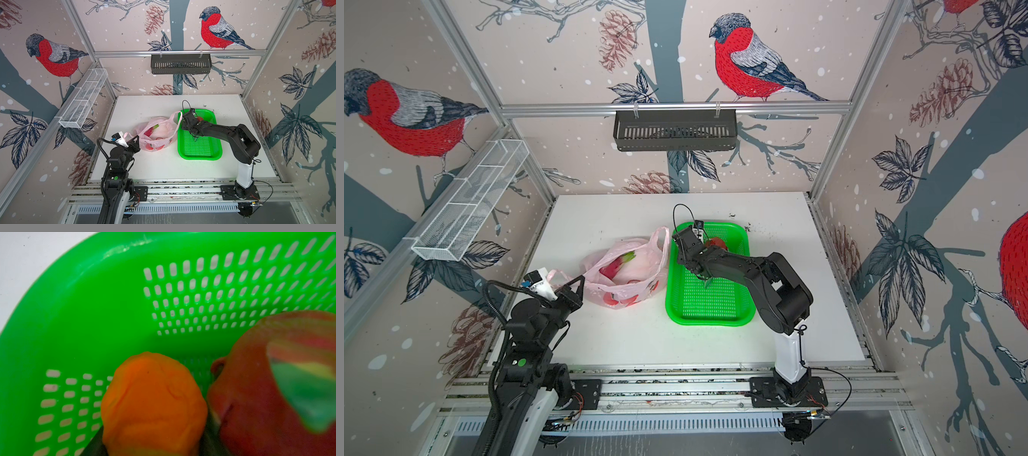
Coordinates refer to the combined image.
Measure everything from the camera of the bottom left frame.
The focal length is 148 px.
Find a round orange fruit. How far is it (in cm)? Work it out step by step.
Pixel: (153, 406)
Edges: (100, 406), (204, 427)
Span in the image = sqrt((204 - 100)^2 + (427 - 406)^2) = 106 px
True span: about 5.7 cm
Depth = focal length * true span / span in the image = 148 * 5.7 / 106 = 8.0 cm
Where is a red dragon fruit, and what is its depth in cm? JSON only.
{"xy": [264, 410], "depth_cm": 6.3}
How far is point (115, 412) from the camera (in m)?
0.077
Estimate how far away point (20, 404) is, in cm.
6.9
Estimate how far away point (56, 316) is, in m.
0.079
